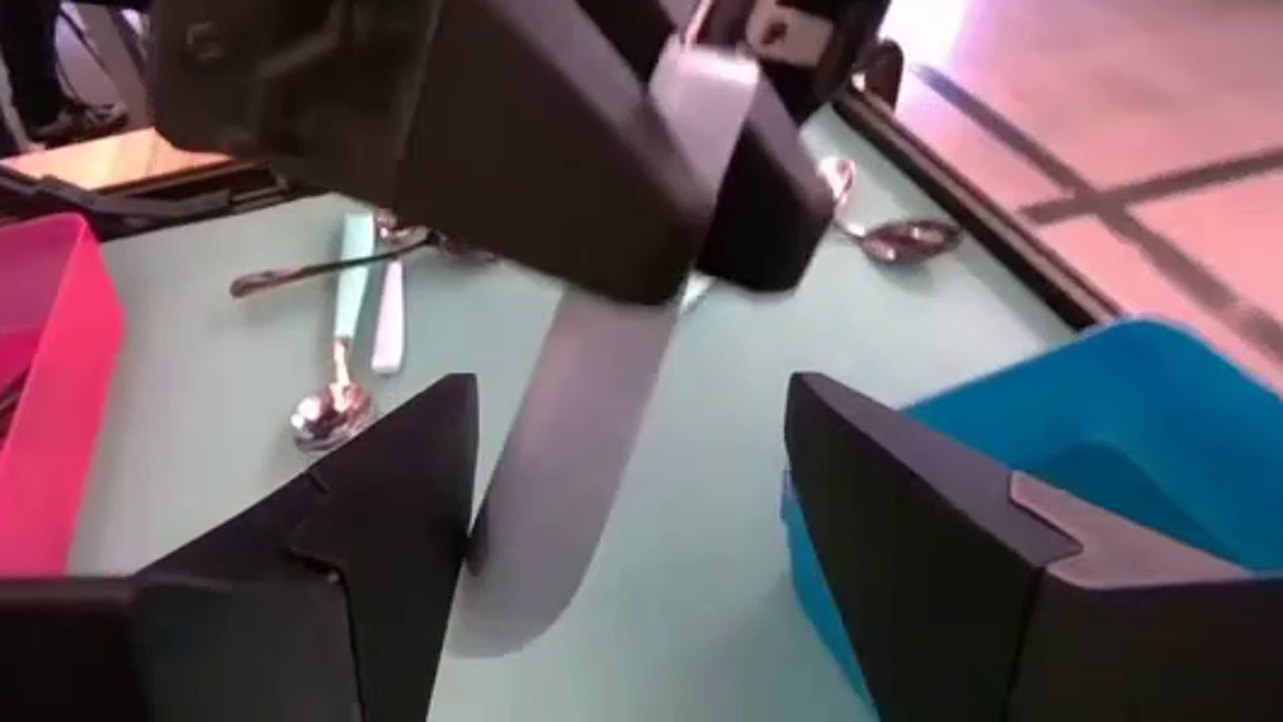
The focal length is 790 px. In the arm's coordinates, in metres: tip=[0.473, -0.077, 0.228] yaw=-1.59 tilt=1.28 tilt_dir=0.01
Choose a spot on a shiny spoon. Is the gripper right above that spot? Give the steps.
Shiny spoon: pixel (901, 241)
Going straight down, the gripper lands at: (654, 416)
Error right in the picture: about 0.155 m
Error up in the picture: about 0.298 m
Picture right, in the arm's axes = (cos(yaw), sin(yaw)) = (cos(-1.59), sin(-1.59)) = (-0.019, -1.000)
Picture up, in the arm's axes = (-sin(yaw), cos(yaw)) = (1.000, -0.019)
Move = error right * picture right + error up * picture up = 0.155 * (-0.019, -1.000) + 0.298 * (1.000, -0.019) = (0.295, -0.161) m
Goal = tip + move = (0.473, -0.077) + (0.295, -0.161) = (0.768, -0.238) m
Distance to move = sqrt(0.295^2 + (-0.161)^2) = 0.336 m
Lined up (within 0.02 m)? 0.336 >= 0.02, so no
